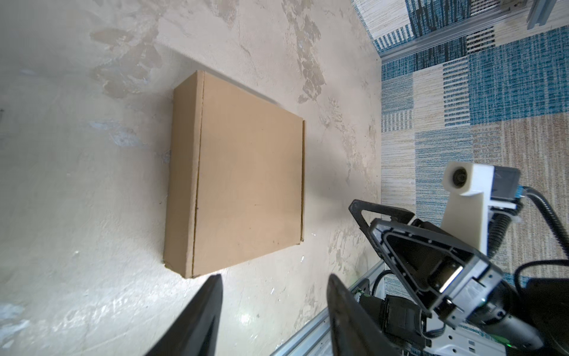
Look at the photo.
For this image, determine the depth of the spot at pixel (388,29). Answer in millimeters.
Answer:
Approx. 681 mm
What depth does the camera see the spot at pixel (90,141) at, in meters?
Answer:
Approx. 0.148 m
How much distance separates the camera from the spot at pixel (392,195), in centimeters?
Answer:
Approx. 75.4 cm
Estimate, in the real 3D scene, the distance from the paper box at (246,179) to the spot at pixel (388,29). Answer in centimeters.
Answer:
Approx. 79.5 cm
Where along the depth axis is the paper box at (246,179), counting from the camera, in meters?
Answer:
Approx. 0.191 m
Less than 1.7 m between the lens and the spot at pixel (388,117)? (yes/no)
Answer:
Yes
